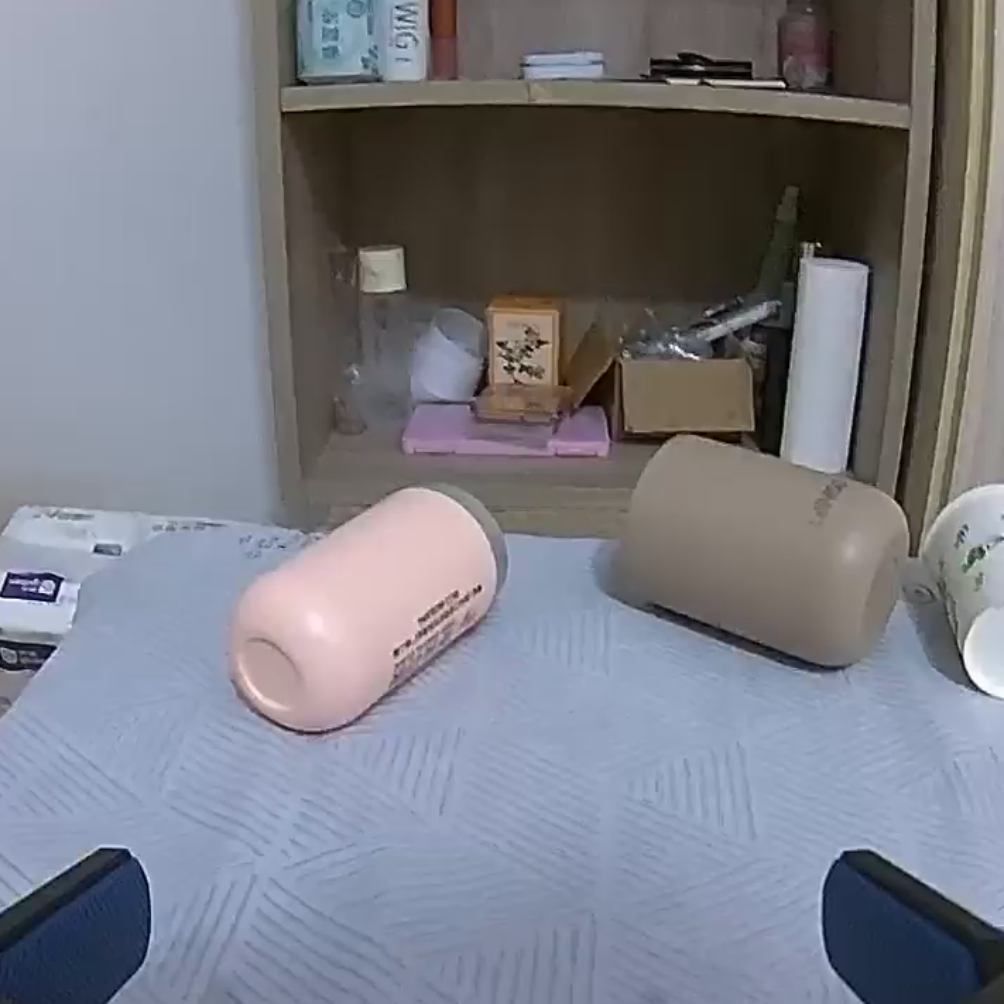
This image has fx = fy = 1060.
width (the pink cup): 58 mm
